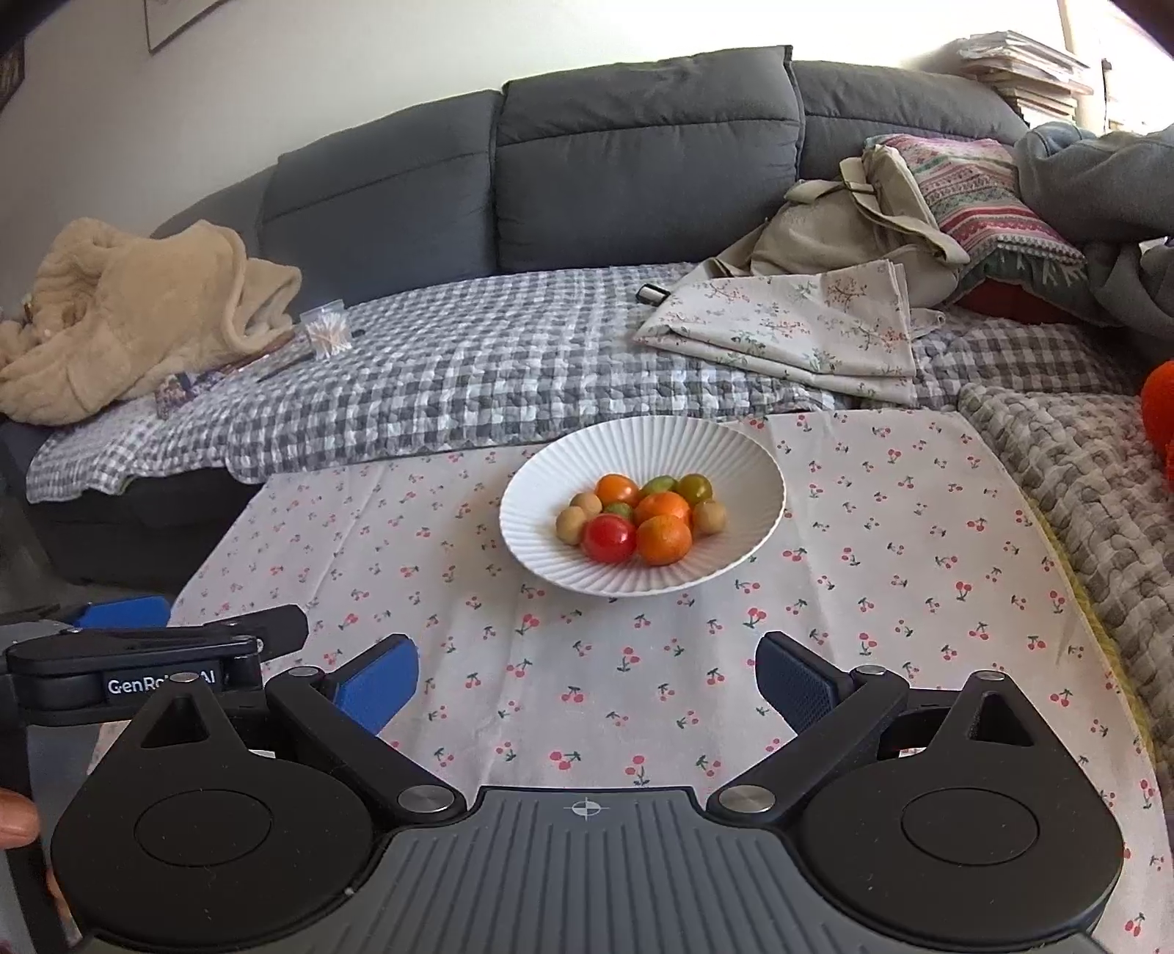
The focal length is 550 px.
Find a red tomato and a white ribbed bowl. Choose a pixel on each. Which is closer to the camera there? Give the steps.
Red tomato: pixel (608, 539), depth ≈ 37.6 cm
White ribbed bowl: pixel (741, 456), depth ≈ 43.8 cm
Depths: 37.6 < 43.8
Closer: red tomato
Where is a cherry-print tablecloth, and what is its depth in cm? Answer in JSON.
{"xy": [880, 558], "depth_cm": 36.5}
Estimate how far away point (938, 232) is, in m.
0.52
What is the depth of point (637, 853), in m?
0.05
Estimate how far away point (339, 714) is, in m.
0.07
